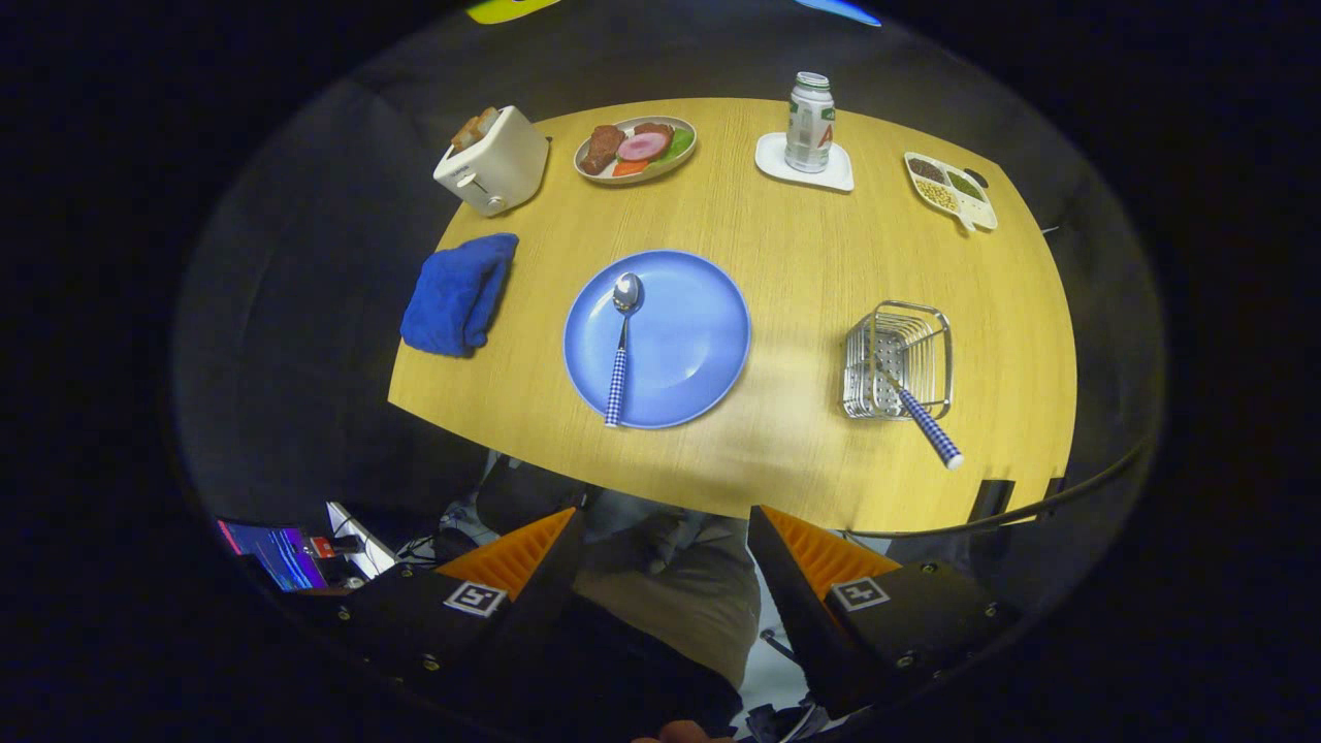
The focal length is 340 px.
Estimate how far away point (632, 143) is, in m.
0.39
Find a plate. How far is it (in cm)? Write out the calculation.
Location: (691, 342)
Edge pixels: (562, 339), (750, 339)
Span in pixels = 750 - 562 = 188 px
Physical span ~ 20.3 cm
Depth = focal length * physical span / span in pixels = 340 * 20.3 / 188 = 36.7 cm
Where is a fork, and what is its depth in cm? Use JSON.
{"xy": [922, 422], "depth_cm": 20.0}
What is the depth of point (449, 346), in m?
0.39
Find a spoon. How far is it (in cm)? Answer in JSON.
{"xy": [620, 346], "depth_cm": 35.5}
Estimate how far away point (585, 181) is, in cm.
43.2
